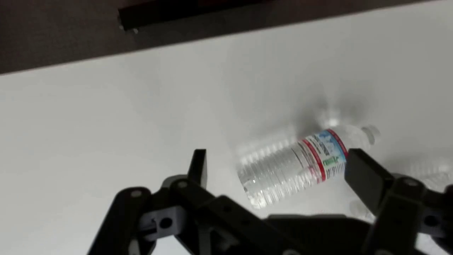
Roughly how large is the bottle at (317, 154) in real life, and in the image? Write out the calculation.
Actual size ≈ 20.4 cm
Edge pixels: (243, 187), (376, 128)
Apparent size = √((376 − 243)² + (187 − 128)²) = 145 px
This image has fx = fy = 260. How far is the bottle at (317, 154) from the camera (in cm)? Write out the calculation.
Depth = focal length × actual size / apparent size = 260 × 20.4 / 145 = 36.6 cm
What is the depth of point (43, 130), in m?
0.345
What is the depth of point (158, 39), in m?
1.117
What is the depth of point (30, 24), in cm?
107.1
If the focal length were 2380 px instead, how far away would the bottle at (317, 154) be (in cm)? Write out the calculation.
Depth = focal length × actual size / apparent size = 2380 × 20.4 / 145 = 334.8 cm
